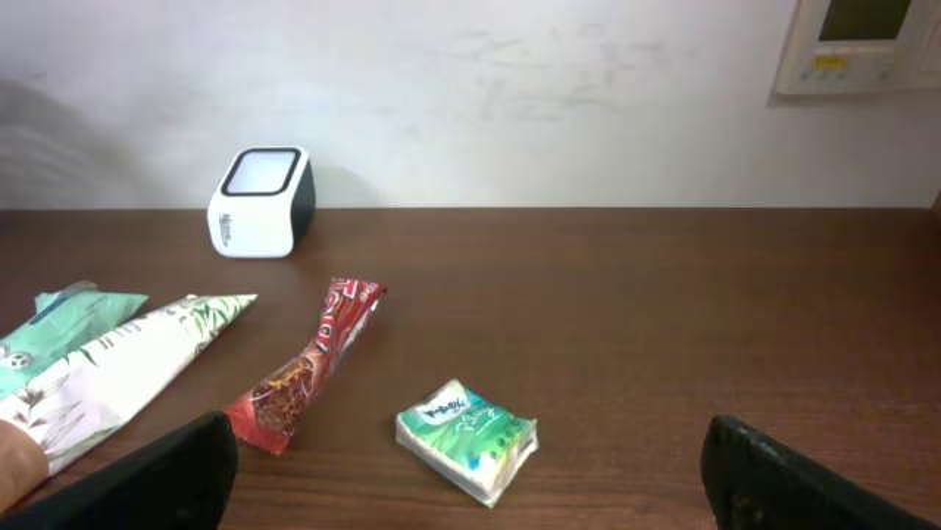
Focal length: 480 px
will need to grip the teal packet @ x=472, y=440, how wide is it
About 1.9 inches.
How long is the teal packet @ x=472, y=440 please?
About 2.7 inches.
